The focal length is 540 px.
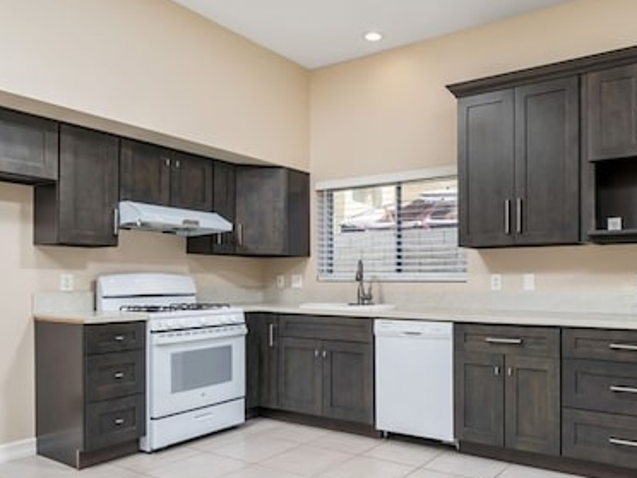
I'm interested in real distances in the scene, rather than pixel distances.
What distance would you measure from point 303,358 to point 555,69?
276 centimetres

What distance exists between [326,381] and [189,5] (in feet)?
9.59

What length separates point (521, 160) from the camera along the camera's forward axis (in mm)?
3499

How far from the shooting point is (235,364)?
14.1 ft

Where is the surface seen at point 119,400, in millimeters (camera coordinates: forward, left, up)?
(3632, 1238, -1034)

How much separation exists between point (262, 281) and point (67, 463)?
2.38 metres

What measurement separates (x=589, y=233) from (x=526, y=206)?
46 centimetres

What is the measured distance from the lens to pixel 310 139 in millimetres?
5277

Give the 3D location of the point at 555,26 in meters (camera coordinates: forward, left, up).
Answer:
(3.79, -1.72, 1.53)

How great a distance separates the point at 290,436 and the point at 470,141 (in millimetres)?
2519

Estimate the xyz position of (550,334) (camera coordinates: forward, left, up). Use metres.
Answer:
(3.00, -1.38, -0.57)

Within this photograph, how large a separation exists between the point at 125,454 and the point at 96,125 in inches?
85.1

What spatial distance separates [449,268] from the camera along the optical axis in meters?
4.27

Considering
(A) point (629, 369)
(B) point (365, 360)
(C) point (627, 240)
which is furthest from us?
(B) point (365, 360)

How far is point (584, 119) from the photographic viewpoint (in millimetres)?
3217

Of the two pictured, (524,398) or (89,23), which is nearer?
(524,398)

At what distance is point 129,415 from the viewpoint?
367 cm

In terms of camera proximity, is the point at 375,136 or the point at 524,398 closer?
the point at 524,398

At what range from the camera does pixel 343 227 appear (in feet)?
16.6

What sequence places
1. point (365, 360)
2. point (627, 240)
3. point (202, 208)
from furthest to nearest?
point (202, 208) → point (365, 360) → point (627, 240)

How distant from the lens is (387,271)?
4.65m

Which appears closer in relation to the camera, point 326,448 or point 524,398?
point 524,398

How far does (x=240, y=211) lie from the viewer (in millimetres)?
4999
